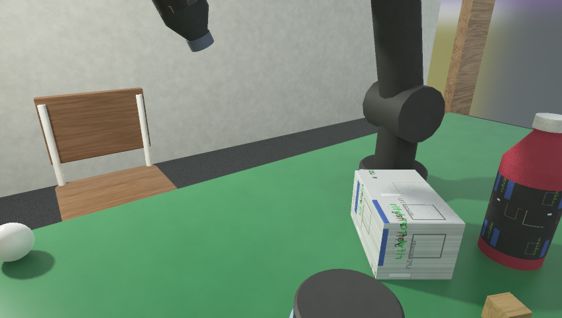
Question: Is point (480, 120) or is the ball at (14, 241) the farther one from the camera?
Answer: Point (480, 120).

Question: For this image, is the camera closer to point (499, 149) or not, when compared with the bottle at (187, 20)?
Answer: No.

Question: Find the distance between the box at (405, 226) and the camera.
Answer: 334 mm.

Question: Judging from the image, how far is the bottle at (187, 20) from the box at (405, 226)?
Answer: 312 mm.

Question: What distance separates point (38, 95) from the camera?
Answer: 2249 mm.

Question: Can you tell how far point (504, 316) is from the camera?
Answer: 290 mm.

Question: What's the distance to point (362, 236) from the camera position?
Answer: 415 mm.

